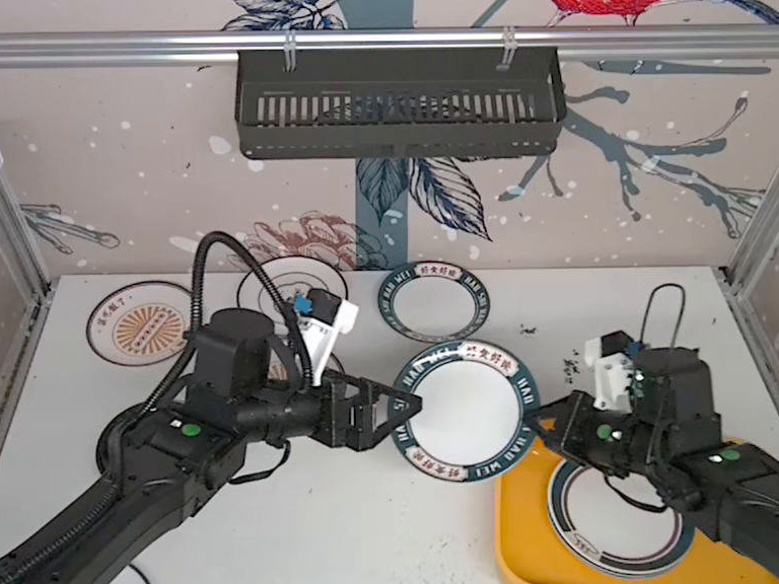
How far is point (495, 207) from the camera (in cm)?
117.8
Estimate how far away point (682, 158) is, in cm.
110.3
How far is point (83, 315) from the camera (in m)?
1.178
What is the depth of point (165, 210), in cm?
117.4
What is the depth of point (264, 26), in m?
0.954
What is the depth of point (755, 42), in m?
0.937
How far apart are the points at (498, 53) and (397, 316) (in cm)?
41.4
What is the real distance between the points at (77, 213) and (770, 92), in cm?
103.2
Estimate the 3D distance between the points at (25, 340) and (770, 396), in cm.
116.2
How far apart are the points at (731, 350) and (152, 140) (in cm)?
93.3
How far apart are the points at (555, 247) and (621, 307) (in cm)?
14.5
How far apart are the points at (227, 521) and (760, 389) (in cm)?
79.0
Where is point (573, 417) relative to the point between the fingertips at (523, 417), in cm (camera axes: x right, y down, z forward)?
2.5, -1.1, -10.7
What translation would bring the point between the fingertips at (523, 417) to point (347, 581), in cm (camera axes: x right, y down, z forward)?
-20.4, 20.6, 4.7
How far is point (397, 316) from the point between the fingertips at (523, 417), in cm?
35.4
